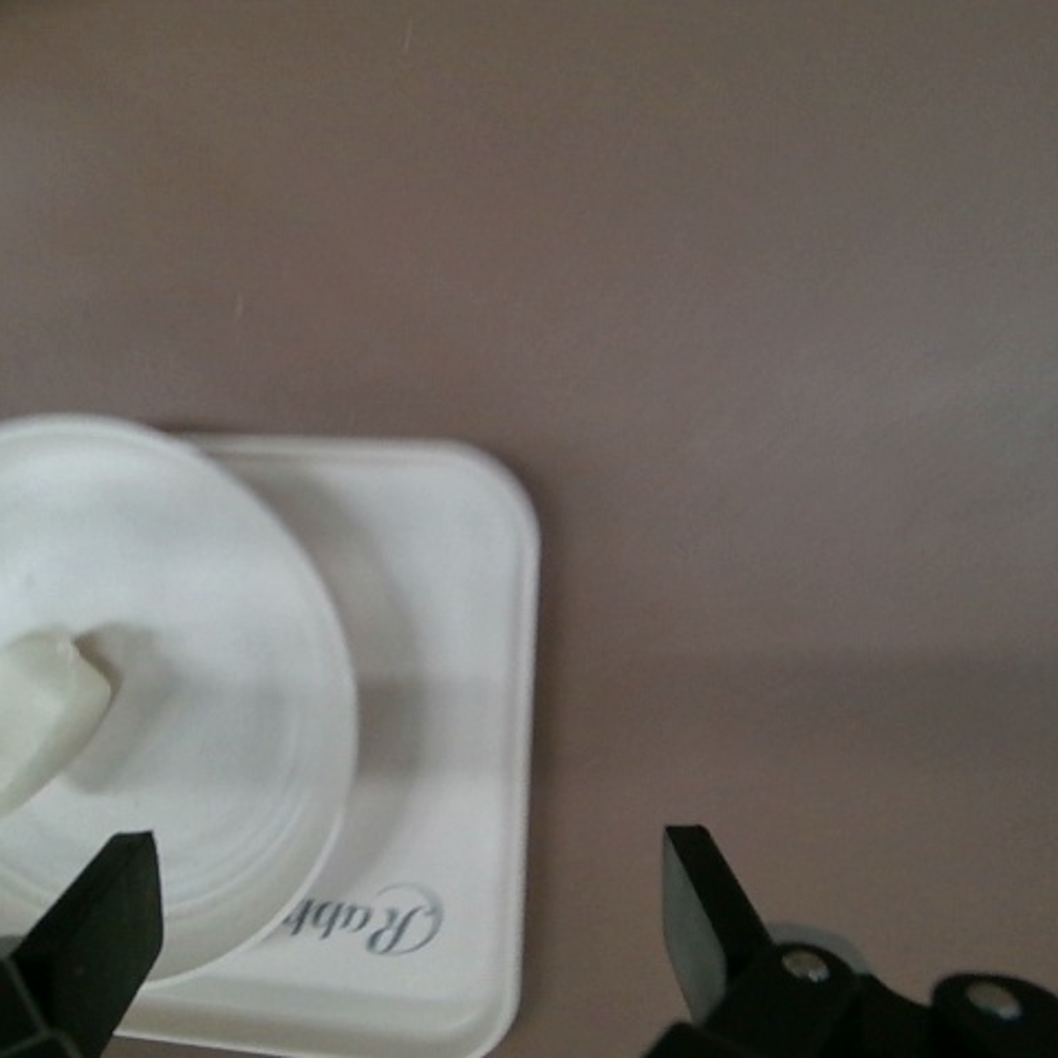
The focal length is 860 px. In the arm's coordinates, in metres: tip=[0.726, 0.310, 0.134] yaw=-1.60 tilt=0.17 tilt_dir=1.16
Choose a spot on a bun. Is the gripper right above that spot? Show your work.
Bun: pixel (12, 724)
Going straight down, the gripper lands at: (494, 685)
Gap right in the image ≈ -0.153 m
Gap up in the image ≈ -0.007 m
Image right, in the arm's axes = (cos(yaw), sin(yaw)) = (cos(-1.60), sin(-1.60)) = (-0.029, -1.000)
Image up, in the arm's axes = (-sin(yaw), cos(yaw)) = (1.000, -0.029)
Move = gap right × image right + gap up × image up = -0.153 × (-0.029, -1.000) + (-0.007) × (1.000, -0.029) = (-0.003, 0.153) m
New position = tip + move = (0.726, 0.310) + (-0.003, 0.153) = (0.723, 0.463) m
Distance to move = √((-0.003)² + 0.153²) = 0.153 m
Lined up (within 0.02 m)? 0.153 ≥ 0.02, so no
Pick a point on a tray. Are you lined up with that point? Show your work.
Tray: pixel (452, 660)
Going straight down, the gripper lands at: (494, 685)
Gap right in the image ≈ -0.014 m
Gap up in the image ≈ 0.009 m
Image right, in the arm's axes = (cos(yaw), sin(yaw)) = (cos(-1.60), sin(-1.60)) = (-0.029, -1.000)
Image up, in the arm's axes = (-sin(yaw), cos(yaw)) = (1.000, -0.029)
Move = gap right × image right + gap up × image up = -0.014 × (-0.029, -1.000) + 0.009 × (1.000, -0.029) = (0.009, 0.014) m
New position = tip + move = (0.726, 0.310) + (0.009, 0.014) = (0.735, 0.324) m
Distance to move = √(0.009² + 0.014²) = 0.017 m
Lined up (within 0.02 m)? 0.017 < 0.02, so yes
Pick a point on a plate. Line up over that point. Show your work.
Plate: pixel (199, 552)
Going straight down, the gripper lands at: (494, 685)
Gap right in the image ≈ -0.105 m
Gap up in the image ≈ 0.046 m
Image right, in the arm's axes = (cos(yaw), sin(yaw)) = (cos(-1.60), sin(-1.60)) = (-0.029, -1.000)
Image up, in the arm's axes = (-sin(yaw), cos(yaw)) = (1.000, -0.029)
Move = gap right × image right + gap up × image up = -0.105 × (-0.029, -1.000) + 0.046 × (1.000, -0.029) = (0.049, 0.104) m
New position = tip + move = (0.726, 0.310) + (0.049, 0.104) = (0.775, 0.414) m
Distance to move = √(0.049² + 0.104²) = 0.115 m
Lined up before moving (within 0.02 m)? 0.115 ≥ 0.02, so no
